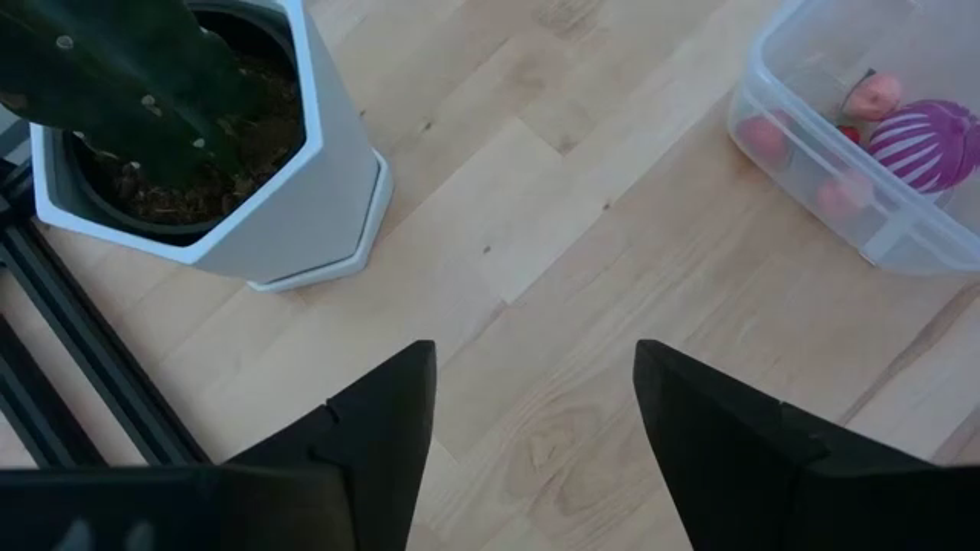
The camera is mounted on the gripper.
Taking the white hexagonal pot at pixel (294, 238) as reference, the purple striped ball at pixel (924, 144) appears on the right side in the photo.
Vertical direction of the purple striped ball at pixel (924, 144) from the white hexagonal pot at pixel (294, 238) in the frame: up
